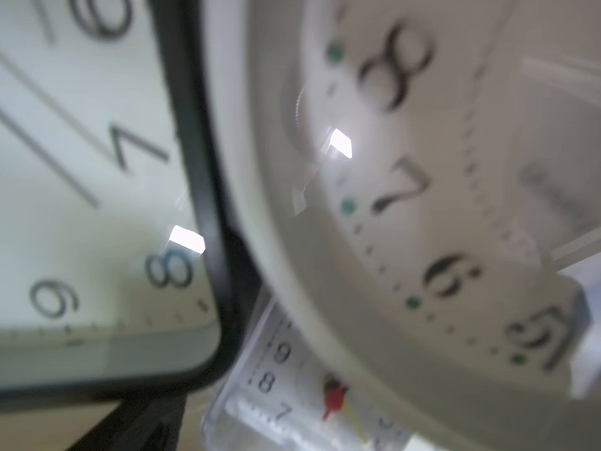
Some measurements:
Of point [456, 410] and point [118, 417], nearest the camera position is point [456, 410].
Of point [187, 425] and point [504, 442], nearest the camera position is point [504, 442].
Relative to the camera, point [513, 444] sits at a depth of five centimetres.
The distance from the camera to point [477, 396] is five centimetres.
